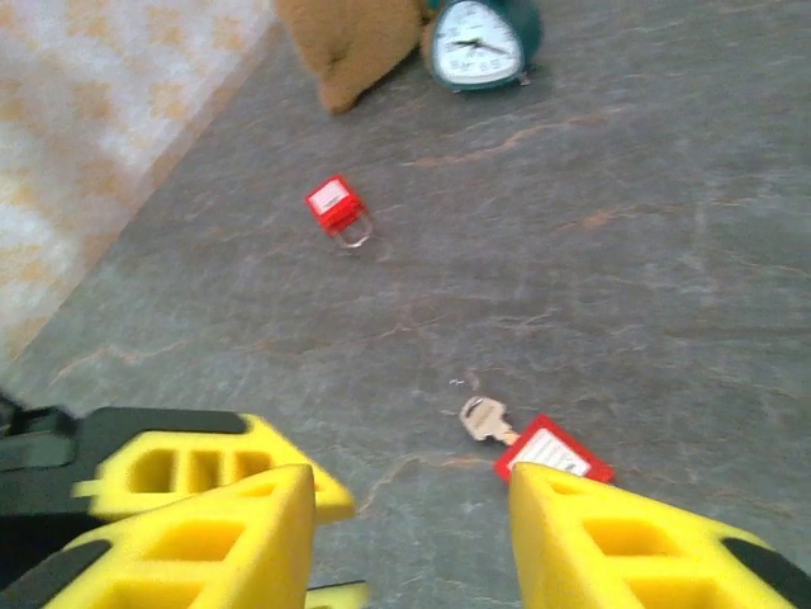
Using the camera's axis convention (x right, y down, z forward), give the vector in millimetres that goes from the gripper's fingertips to the padlock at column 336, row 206.
Answer:
(-63, -115, 326)
Locate the green alarm clock relative to the gripper fingertips. Express the answer as x, y, z in millimetres on the camera axes x right, y down, z forward.
Answer:
(62, -250, 315)
Relative to the camera, what is the 3D location of the key? Give three values in millimetres along the axes x right, y down, z forward.
Answer:
(42, 66, 289)
